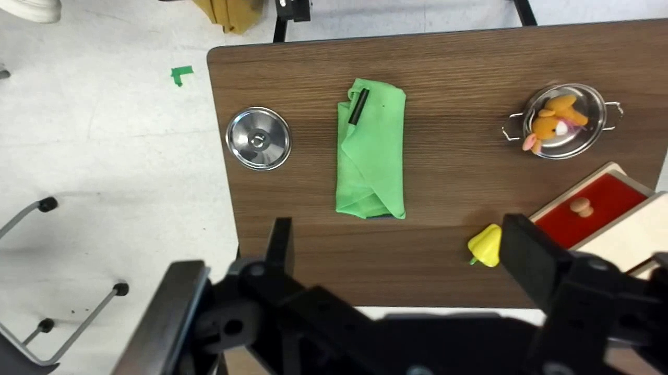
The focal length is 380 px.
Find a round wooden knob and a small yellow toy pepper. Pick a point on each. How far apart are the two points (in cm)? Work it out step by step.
Round wooden knob: pixel (581, 207), depth ≈ 57.3 cm
Small yellow toy pepper: pixel (485, 245), depth ≈ 63.1 cm
Offset in the image plane ≈ 13.7 cm
Depth offset = 63.1 - 57.3 = 5.8 cm
Total distance = sqrt(offset in the image plane^2 + depth offset^2) = sqrt(13.7^2 + 5.8^2) = 14.9 cm
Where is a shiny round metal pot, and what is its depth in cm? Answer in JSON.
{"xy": [595, 112], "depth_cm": 53.1}
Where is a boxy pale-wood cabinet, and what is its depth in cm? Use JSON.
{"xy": [625, 229], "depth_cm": 53.1}
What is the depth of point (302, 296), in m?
0.094
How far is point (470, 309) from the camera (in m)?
0.718
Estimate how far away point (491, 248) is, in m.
0.627
